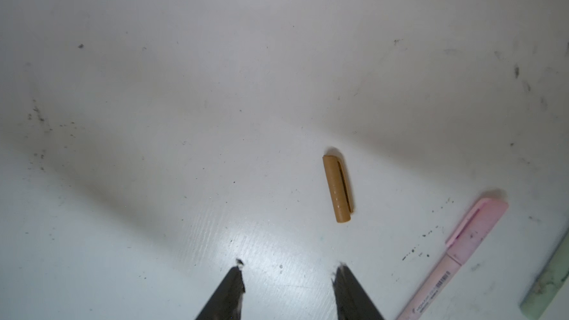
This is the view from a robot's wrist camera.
- Looking across the image horizontally, which side of the brown pen cap seen at <333, 166> are the gripper fingers on?
- Left.
- As seen in the frame, on which horizontal side of the fingertips is the pink pen seen at <478, 222>?
- Right.
- On the screen, to get to the brown pen cap seen at <333, 166>, which vertical direction does the pink pen seen at <478, 222> need to take?
- Up.
